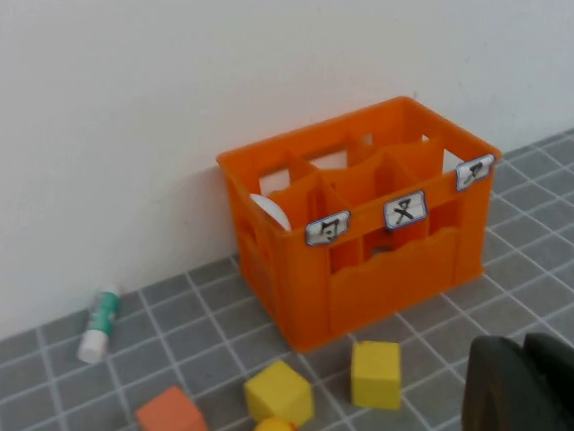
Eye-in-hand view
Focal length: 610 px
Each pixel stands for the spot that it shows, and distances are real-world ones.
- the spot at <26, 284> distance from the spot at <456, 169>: 0.383 meters
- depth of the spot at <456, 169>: 0.484 meters
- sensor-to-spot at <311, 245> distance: 0.449 meters
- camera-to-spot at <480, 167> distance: 0.491 meters
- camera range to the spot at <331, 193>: 0.530 meters
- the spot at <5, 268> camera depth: 0.526 meters
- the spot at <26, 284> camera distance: 0.543 meters
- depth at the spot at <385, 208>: 0.467 meters
